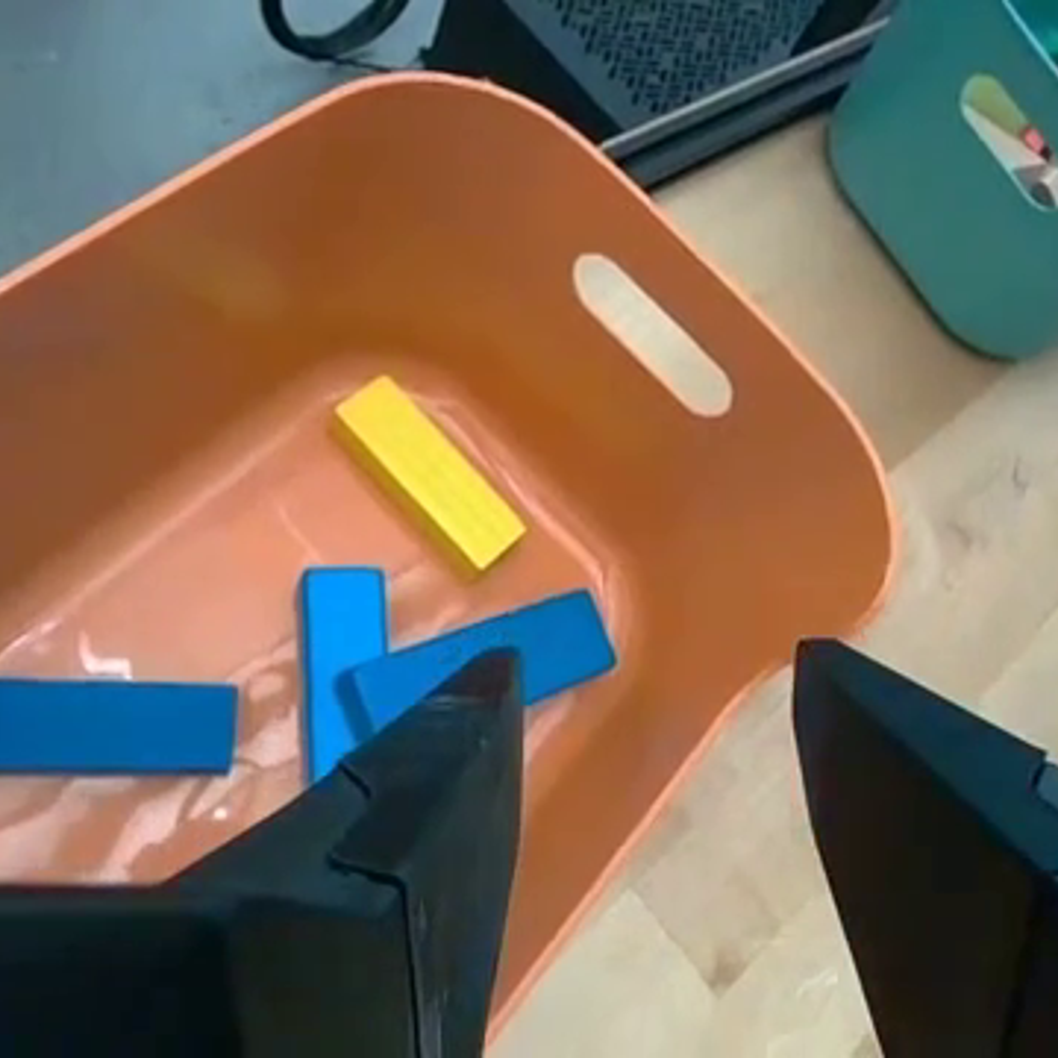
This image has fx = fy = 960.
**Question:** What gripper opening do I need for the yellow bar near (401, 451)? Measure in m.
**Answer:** 0.026 m

